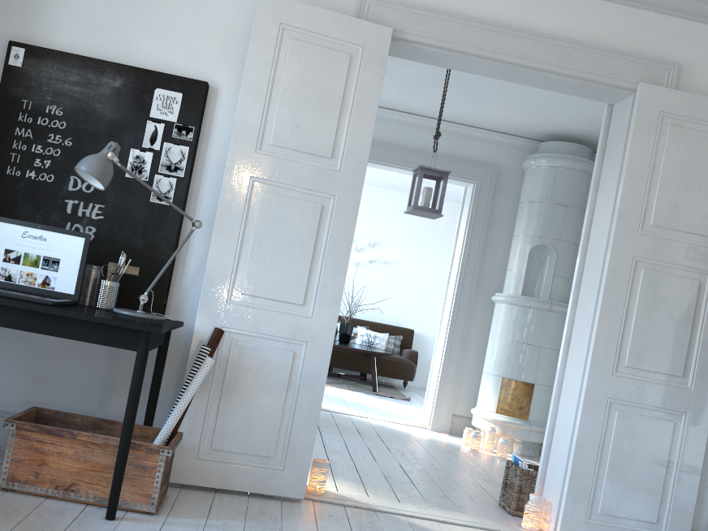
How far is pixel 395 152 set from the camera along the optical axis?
6.65 meters

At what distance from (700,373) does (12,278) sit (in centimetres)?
328

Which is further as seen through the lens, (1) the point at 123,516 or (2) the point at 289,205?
(2) the point at 289,205

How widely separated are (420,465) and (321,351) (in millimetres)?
1839

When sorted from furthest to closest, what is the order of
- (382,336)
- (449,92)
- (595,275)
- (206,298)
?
(382,336)
(449,92)
(595,275)
(206,298)

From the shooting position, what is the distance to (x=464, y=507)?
3.98m

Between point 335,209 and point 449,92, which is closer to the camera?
point 335,209

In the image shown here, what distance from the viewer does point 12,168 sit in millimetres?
3359

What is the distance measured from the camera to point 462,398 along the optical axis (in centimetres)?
668

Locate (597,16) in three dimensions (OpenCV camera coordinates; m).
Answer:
(1.24, -1.27, 3.75)

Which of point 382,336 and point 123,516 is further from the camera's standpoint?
point 382,336

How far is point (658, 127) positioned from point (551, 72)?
60 centimetres

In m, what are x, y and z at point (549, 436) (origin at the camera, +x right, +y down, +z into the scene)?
(1.06, 0.93, 3.92)

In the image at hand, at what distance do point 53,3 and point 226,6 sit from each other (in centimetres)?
83

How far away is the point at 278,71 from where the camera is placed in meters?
3.42

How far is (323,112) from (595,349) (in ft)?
5.81

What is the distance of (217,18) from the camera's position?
3.55 meters

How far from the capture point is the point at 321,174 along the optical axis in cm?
346

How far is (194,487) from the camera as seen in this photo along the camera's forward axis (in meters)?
3.33

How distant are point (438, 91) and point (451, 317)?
2.05 m

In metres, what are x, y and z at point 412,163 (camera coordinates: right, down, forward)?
(0.53, -0.93, 6.66)

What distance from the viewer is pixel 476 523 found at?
3649 mm

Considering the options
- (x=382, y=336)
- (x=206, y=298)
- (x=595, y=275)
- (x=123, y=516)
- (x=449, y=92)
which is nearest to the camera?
(x=123, y=516)
